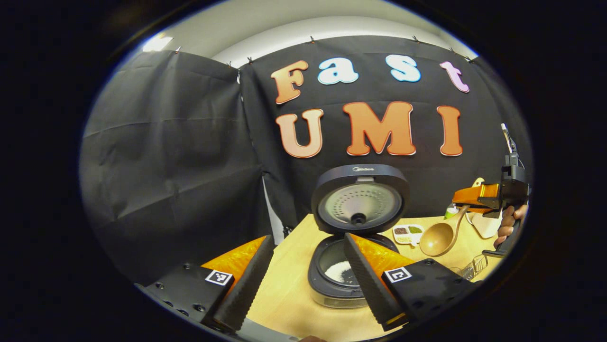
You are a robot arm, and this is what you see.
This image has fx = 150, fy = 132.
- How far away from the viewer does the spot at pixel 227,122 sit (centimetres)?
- 82.8 centimetres.
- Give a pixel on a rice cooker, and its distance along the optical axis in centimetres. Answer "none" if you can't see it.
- 348,272, 33.5 centimetres
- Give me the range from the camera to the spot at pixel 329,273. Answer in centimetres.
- 34.5 centimetres.
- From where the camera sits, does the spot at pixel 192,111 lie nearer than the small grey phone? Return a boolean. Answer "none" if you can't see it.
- none
